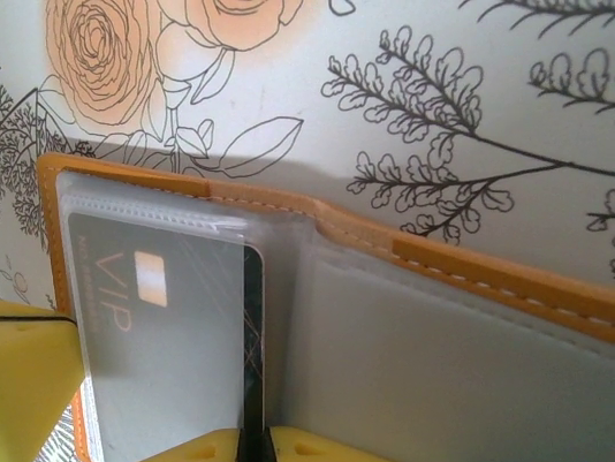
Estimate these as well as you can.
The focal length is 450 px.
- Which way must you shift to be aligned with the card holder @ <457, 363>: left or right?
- Right.
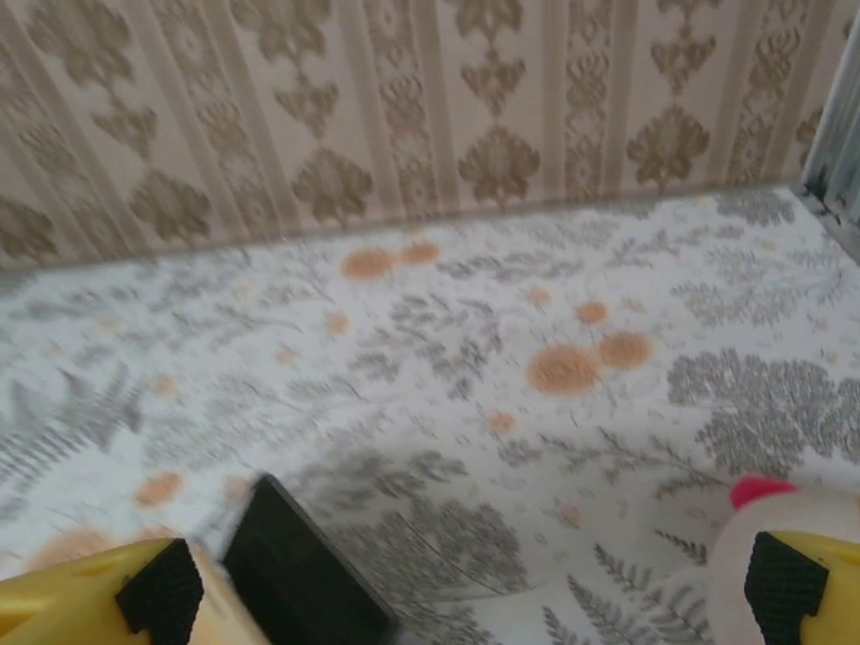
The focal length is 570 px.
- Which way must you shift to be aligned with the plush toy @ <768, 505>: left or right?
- Right.
